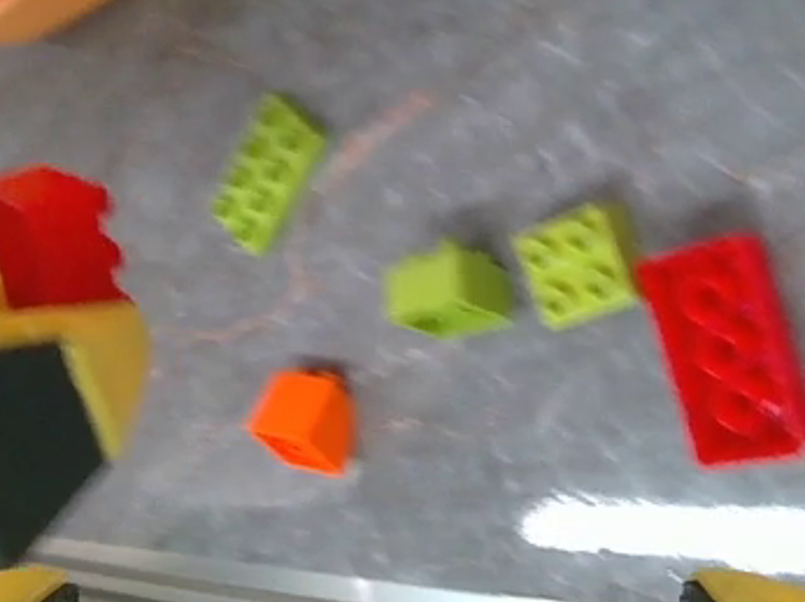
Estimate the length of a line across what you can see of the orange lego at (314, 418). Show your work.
Physical size ≈ 4.0 cm
Edge pixels: (258, 404), (353, 429)
Apparent size = √((353 − 258)² + (429 − 404)²) = 98 px
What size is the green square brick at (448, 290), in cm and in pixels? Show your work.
Physical size ≈ 4.3 cm
Edge pixels: (387, 290), (510, 290)
Apparent size = 510 − 387 = 123 px
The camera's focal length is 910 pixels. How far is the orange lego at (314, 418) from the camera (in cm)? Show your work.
Depth = focal length × physical size ÷ apparent size = 910 × 4.0 ÷ 98 = 37.1 cm
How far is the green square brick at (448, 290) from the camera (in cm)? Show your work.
Depth = focal length × physical size ÷ apparent size = 910 × 4.3 ÷ 123 = 31.8 cm
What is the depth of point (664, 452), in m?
0.298
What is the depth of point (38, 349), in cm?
20.3
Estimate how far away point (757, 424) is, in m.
0.258
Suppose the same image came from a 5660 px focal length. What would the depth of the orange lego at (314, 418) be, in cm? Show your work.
Depth = focal length × physical size ÷ apparent size = 5660 × 4.0 ÷ 98 = 231.0 cm
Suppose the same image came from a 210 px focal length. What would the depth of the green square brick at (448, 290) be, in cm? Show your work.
Depth = focal length × physical size ÷ apparent size = 210 × 4.3 ÷ 123 = 7.3 cm
